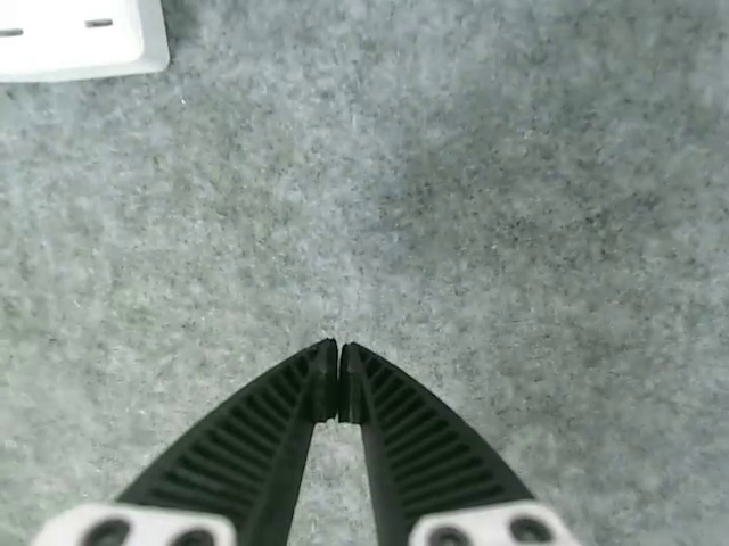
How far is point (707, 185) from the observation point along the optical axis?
14.6cm

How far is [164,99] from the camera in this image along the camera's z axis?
14.3 centimetres

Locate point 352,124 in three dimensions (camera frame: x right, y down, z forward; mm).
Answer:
(-6, -42, 144)

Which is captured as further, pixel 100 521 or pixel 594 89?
pixel 594 89

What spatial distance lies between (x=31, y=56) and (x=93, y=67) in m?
0.016

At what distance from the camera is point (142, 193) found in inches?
5.86

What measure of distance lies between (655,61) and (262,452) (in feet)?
0.456

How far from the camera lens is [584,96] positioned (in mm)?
141

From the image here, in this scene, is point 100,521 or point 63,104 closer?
point 100,521

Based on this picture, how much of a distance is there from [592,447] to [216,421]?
12.2 cm

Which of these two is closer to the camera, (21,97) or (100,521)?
(100,521)

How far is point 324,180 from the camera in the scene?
0.482 ft

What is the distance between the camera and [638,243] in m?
0.149

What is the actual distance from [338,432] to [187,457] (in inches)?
3.19

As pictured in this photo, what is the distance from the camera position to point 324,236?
0.150m

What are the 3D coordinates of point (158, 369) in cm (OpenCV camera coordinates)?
(-6.7, 3.0, 16.0)

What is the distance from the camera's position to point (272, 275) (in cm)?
15.3

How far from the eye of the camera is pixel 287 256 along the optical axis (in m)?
0.152

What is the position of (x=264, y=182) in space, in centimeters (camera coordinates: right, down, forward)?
(-3.2, -2.6, 14.7)

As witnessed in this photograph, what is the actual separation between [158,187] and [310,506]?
0.111 meters

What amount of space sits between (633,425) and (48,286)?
184 mm
